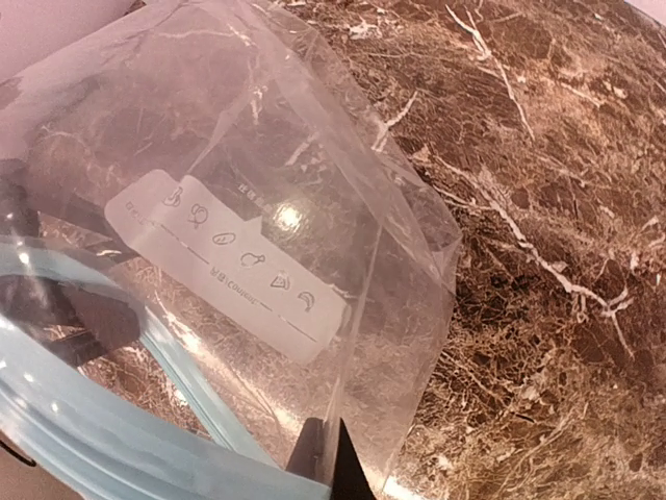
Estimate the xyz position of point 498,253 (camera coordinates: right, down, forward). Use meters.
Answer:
(0.128, 0.002, 0.239)

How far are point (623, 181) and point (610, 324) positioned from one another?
121mm

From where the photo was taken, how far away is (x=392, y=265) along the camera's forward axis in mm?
254

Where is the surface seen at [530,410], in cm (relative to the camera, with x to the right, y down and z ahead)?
(15.1, 11.6, 21.2)

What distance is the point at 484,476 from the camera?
20.9 cm

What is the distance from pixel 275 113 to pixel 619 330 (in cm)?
34.0

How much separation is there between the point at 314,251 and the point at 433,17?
0.855ft

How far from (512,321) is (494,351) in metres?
0.03

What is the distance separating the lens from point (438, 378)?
23.2 cm

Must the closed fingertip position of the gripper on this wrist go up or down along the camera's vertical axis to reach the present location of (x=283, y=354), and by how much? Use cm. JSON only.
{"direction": "down", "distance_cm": 2.4}

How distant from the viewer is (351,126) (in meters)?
0.28

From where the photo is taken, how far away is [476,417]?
0.22m

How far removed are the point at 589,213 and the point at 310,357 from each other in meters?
0.24

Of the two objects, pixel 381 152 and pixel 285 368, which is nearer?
pixel 285 368

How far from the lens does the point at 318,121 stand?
0.29 m

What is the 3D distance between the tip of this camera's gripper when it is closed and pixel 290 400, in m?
0.17

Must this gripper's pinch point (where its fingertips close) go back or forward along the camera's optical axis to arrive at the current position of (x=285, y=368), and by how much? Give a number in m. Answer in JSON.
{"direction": "forward", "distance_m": 0.157}

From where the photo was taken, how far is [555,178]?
0.24 meters

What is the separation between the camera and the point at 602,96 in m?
0.24

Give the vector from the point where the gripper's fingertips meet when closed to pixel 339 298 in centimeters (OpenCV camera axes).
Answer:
(1.1, -1.8, 16.0)

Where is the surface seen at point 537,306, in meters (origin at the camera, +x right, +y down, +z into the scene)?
(0.156, 0.041, 0.226)

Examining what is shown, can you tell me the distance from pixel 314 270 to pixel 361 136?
11.5 centimetres

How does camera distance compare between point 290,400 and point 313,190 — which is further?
point 313,190

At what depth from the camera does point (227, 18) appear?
0.34 metres
